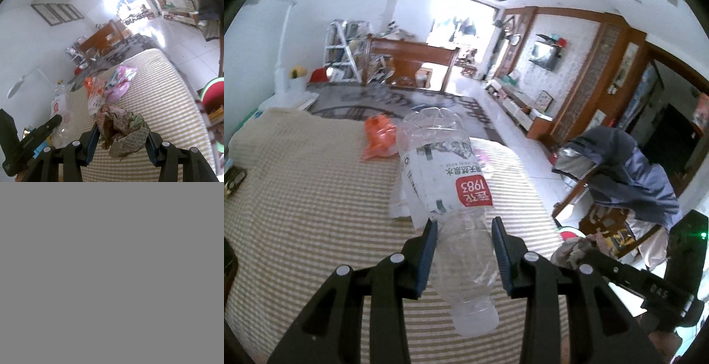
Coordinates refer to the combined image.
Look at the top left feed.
1. Estimate the camera's range to the pink wrapper at (120, 85). Use inches. Roughly is fine.
13 in.
2. I'd like to know which is nearer the camera: the point at (180, 78) or the bottle at (58, 107).
The bottle at (58, 107).
3. What is the depth value of the white snack bag at (95, 100) (inches)? Roughly is fine.
14 in.
